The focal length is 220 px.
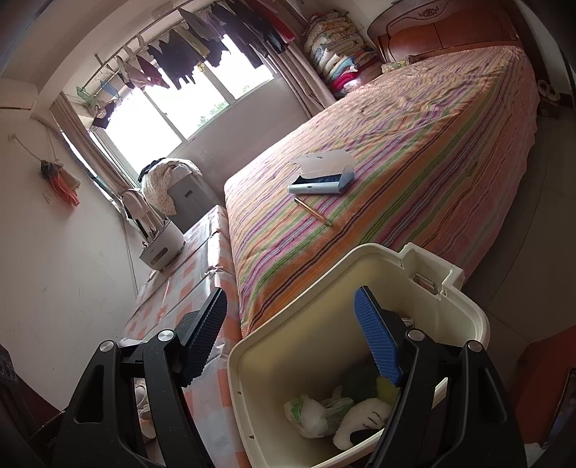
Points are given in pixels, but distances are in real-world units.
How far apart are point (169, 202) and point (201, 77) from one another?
167.1cm

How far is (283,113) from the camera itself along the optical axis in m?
2.507

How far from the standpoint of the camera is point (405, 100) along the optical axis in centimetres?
53.8

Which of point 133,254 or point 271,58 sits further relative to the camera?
point 271,58

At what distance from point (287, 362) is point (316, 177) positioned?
1.051 ft

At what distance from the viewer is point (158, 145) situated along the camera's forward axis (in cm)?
222.1

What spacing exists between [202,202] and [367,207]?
207.1 cm

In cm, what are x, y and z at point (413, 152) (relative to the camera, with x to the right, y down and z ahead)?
(21.0, -14.3, 31.5)

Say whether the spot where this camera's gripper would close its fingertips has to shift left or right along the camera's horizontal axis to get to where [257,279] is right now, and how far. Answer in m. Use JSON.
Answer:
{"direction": "left", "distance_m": 0.048}

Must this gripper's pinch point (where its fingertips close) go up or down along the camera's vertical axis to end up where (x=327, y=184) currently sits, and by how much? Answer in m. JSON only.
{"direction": "up", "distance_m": 0.123}

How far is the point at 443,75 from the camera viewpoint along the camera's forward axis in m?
0.544

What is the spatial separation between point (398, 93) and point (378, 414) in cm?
96.7

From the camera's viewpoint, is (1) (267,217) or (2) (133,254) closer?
(1) (267,217)

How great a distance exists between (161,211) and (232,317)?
1953 mm

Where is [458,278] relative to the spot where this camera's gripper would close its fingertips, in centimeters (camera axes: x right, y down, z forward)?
(13.0, -0.4, 0.4)

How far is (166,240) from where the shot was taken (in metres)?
0.783

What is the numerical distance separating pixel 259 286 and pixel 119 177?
72.06 inches

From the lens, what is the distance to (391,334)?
74mm

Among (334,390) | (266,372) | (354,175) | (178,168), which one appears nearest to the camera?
(266,372)

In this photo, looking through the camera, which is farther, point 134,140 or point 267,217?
point 134,140

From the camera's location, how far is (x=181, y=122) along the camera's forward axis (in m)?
2.237

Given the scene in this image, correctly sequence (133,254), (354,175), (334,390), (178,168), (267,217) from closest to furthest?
(334,390)
(354,175)
(267,217)
(133,254)
(178,168)

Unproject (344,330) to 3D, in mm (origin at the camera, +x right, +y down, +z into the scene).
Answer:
(67, 114, 246)

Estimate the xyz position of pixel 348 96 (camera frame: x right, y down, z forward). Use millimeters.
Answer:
(457, -1075, 1416)

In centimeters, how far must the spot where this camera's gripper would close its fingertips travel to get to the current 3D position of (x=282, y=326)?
12.0

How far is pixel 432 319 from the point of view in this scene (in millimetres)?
181

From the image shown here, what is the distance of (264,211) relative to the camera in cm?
51.0
